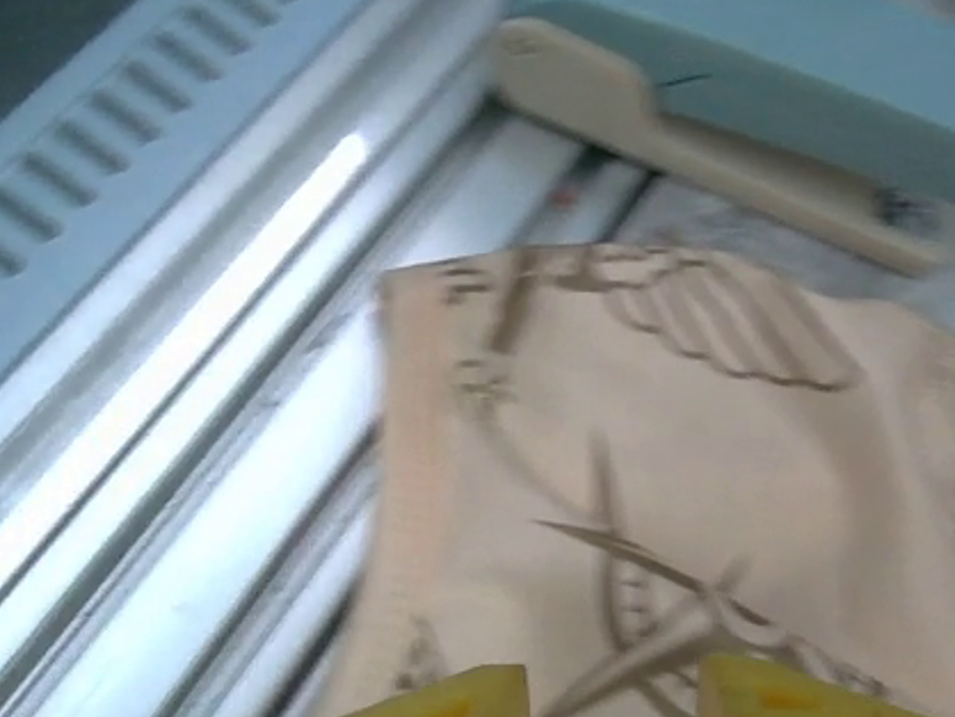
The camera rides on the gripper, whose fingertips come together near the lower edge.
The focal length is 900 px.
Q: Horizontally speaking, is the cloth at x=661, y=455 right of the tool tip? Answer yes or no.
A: yes
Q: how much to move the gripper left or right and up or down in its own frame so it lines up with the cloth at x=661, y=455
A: 13 millimeters to the right, 45 millimeters down
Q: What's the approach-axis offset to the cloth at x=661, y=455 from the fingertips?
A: 125 millimeters
